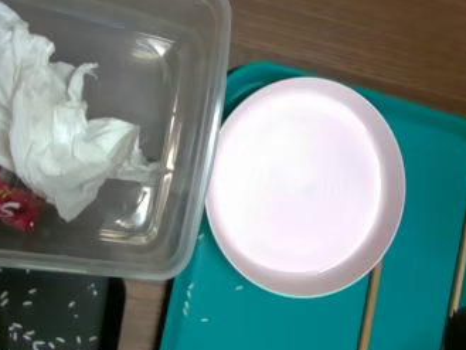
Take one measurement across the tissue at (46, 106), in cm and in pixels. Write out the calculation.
Actual span ≈ 8.7 cm
Edges: (5, 168), (73, 67)
Span in pixels = √((73 − 5)² + (168 − 67)²) = 122 px
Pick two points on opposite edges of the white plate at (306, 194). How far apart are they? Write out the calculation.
Actual span ≈ 18.6 cm
Edges: (286, 295), (330, 81)
Span in pixels = √((330 − 286)² + (295 − 81)²) = 218 px
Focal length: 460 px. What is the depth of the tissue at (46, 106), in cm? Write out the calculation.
Distance from the camera = focal length × actual span ÷ span in pixels = 460 × 8.7 ÷ 122 = 32.8 cm
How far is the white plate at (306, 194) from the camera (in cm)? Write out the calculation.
Distance from the camera = focal length × actual span ÷ span in pixels = 460 × 18.6 ÷ 218 = 39.2 cm
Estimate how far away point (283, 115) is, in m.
0.398
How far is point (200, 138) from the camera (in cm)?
28.9
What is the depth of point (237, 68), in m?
0.394
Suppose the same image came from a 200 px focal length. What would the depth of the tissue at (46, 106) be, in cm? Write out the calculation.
Distance from the camera = focal length × actual span ÷ span in pixels = 200 × 8.7 ÷ 122 = 14.3 cm
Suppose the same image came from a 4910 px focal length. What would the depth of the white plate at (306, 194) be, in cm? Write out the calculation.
Distance from the camera = focal length × actual span ÷ span in pixels = 4910 × 18.6 ÷ 218 = 418.9 cm
